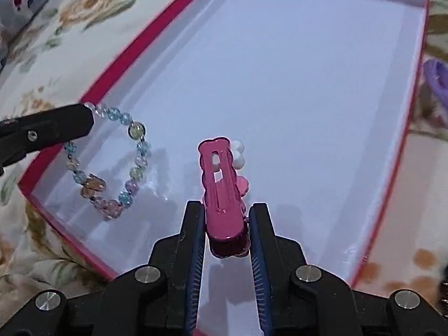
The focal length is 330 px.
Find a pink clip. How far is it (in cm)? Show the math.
Pixel: (223, 204)
Endpoints: (204, 199), (240, 195)
Apparent span = √((240 − 204)² + (199 − 195)²) = 36 px
True span ≈ 1.4 cm
Depth = focal length × true span ÷ apparent span = 330 × 1.4 ÷ 36 = 12.8 cm
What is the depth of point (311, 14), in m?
0.258
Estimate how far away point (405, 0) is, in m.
0.231
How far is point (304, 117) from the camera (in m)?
0.199
